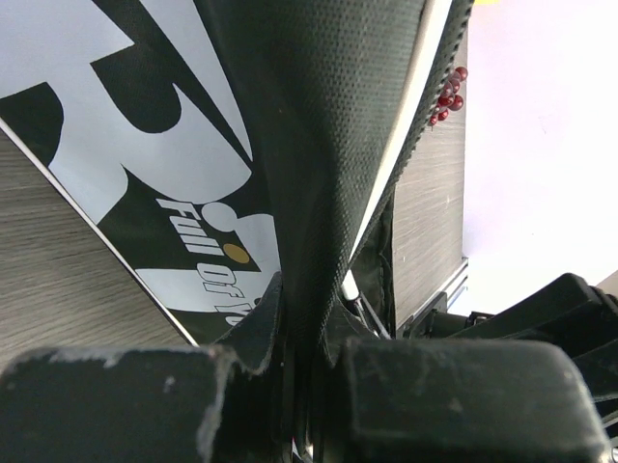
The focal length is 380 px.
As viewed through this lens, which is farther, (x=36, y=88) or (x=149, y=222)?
(x=149, y=222)

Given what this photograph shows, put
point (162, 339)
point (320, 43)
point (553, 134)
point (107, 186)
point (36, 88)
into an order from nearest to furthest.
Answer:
point (320, 43), point (36, 88), point (107, 186), point (162, 339), point (553, 134)

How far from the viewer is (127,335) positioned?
198 mm

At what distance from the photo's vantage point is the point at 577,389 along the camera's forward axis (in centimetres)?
3.5

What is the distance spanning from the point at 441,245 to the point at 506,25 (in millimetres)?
461

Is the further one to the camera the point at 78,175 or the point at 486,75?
the point at 486,75

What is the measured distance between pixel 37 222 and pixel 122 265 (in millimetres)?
43

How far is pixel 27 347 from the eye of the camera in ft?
0.525

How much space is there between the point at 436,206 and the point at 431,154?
0.313 feet

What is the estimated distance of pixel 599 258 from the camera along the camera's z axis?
0.734m

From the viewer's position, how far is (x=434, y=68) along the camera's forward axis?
0.079 m

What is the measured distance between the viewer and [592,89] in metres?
0.689

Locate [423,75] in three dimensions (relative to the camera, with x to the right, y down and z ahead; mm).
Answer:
(24, -33, 78)

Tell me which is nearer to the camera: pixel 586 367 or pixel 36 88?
pixel 36 88

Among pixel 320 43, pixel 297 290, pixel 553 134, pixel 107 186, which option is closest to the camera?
pixel 320 43

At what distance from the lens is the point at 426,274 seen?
2.059ft

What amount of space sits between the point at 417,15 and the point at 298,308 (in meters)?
0.069

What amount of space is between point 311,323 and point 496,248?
852 mm

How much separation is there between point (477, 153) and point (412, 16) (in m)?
0.823

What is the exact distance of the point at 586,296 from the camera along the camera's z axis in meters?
0.199

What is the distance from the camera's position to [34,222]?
15.9 centimetres

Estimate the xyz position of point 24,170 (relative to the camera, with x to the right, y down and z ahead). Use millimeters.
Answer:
(-118, -26, 155)

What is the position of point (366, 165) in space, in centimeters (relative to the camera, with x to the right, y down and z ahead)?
(1.2, -1.5, 8.3)
